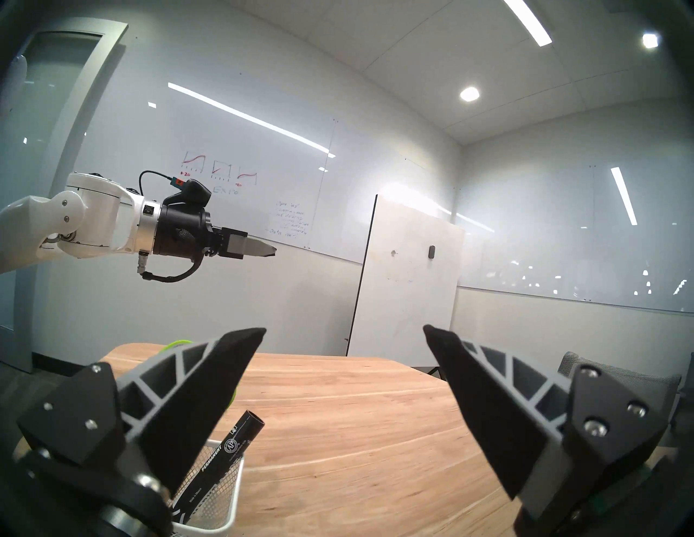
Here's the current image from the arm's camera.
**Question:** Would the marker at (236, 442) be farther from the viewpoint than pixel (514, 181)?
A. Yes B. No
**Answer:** B

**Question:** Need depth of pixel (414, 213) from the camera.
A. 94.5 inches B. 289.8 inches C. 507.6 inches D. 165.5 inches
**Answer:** A

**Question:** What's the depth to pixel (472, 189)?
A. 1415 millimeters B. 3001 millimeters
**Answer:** B

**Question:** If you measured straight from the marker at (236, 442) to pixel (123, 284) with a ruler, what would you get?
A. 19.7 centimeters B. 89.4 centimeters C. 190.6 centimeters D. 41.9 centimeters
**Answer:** C

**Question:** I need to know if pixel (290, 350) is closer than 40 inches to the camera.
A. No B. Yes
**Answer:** A

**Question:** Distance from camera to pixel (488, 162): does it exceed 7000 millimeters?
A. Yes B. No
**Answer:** B

